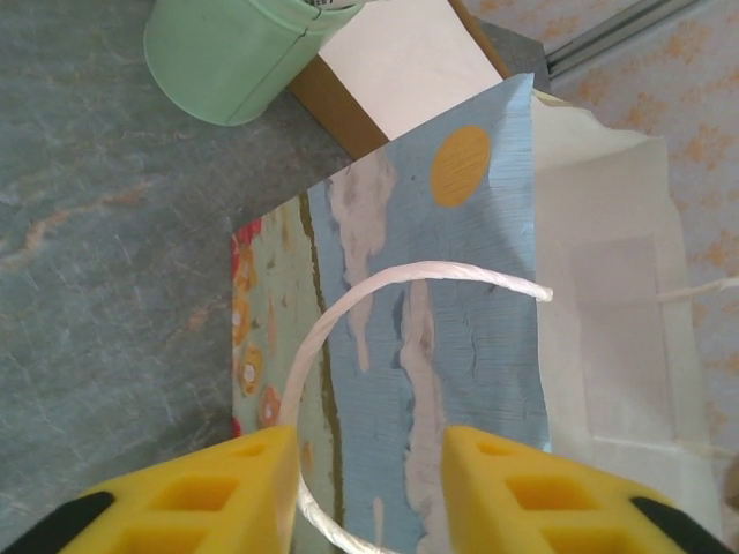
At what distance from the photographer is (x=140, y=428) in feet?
1.004

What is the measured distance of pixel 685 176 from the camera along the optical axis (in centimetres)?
60.6

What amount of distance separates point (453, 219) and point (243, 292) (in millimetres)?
220

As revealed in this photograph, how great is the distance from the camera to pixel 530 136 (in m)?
0.146

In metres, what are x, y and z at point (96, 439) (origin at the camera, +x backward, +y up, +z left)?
(-0.291, -0.104, 0.173)

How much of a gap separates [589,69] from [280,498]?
80.5cm

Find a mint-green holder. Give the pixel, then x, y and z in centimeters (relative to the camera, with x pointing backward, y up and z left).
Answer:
(231,58), at (-28.8, 14.1, 8.5)

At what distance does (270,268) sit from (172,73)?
0.161 meters

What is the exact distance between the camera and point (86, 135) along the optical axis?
0.310 metres

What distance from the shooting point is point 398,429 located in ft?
0.614

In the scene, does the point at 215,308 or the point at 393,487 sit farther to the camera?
the point at 215,308

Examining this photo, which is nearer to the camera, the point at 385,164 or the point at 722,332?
the point at 385,164

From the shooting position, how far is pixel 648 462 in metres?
0.213

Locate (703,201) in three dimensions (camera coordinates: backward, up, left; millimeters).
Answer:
(-591, 101, -447)

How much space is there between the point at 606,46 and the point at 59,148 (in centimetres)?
70.6

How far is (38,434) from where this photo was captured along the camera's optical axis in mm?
274

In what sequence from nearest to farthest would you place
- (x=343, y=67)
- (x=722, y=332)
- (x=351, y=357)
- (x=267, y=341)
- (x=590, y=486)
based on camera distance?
1. (x=590, y=486)
2. (x=351, y=357)
3. (x=267, y=341)
4. (x=343, y=67)
5. (x=722, y=332)

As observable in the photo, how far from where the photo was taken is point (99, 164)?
31.2 centimetres
